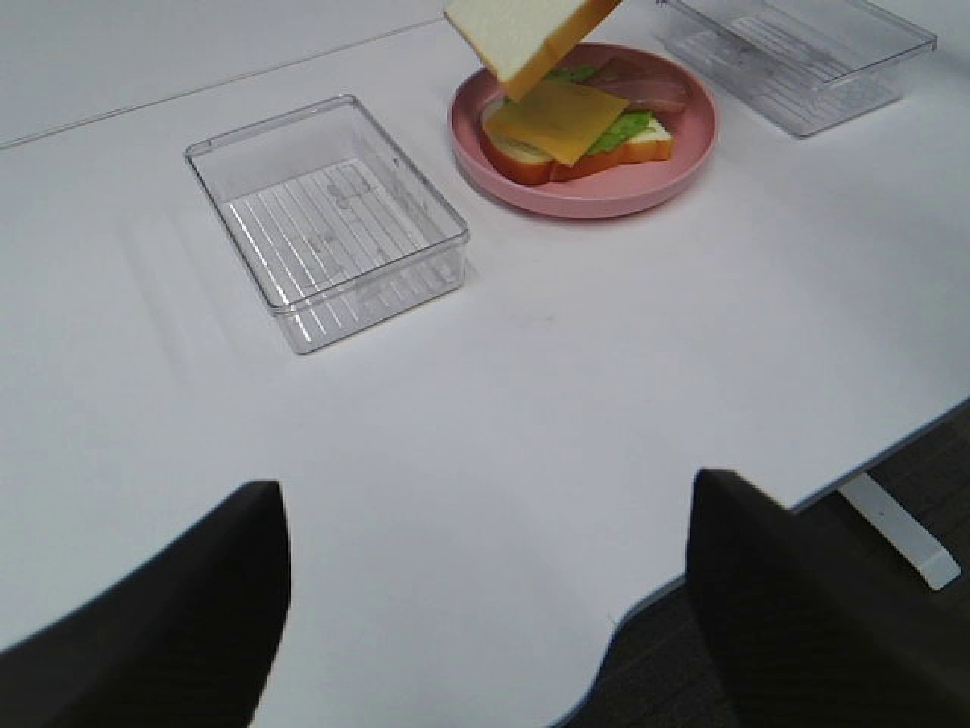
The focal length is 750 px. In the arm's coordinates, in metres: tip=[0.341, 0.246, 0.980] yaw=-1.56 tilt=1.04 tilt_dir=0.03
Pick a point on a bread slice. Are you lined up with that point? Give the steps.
Bread slice: pixel (520, 38)
Spot straight below the gripper: below the image
Offset right in the image ≈ 0.024 m
Offset up in the image ≈ 0.409 m
Image right, in the arm's axes = (cos(yaw), sin(yaw)) = (cos(-1.56), sin(-1.56)) = (0.011, -1.000)
Image up, in the arm's axes = (-sin(yaw), cos(yaw)) = (1.000, 0.011)
Move = offset right * image right + offset up * image up = 0.024 * (0.011, -1.000) + 0.409 * (1.000, 0.011) = (0.409, -0.020) m
Goal = tip + move = (0.341, 0.246) + (0.409, -0.020) = (0.750, 0.226) m
Distance to move = sqrt(0.409^2 + (-0.020)^2) = 0.409 m
Lined up (within 0.02 m)? 0.409 >= 0.02, so no
